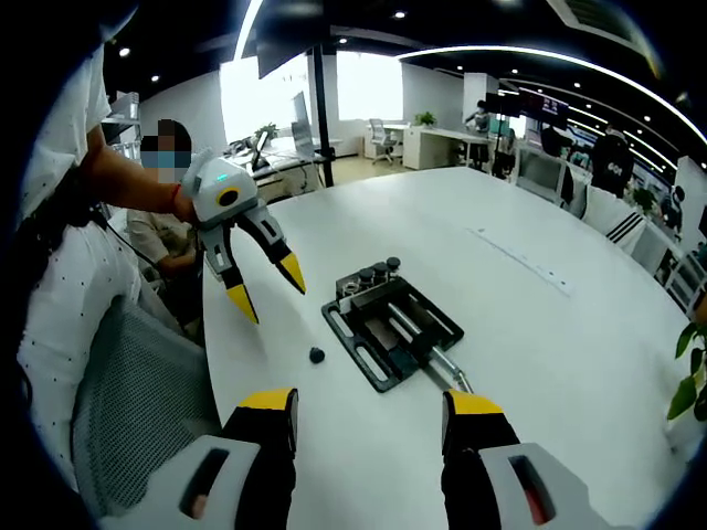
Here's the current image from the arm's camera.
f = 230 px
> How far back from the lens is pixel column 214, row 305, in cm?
34.5 cm.
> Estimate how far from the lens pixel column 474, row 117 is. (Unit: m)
3.018 m.
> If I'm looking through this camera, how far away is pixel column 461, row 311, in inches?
12.6 in.
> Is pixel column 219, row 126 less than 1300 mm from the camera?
No.
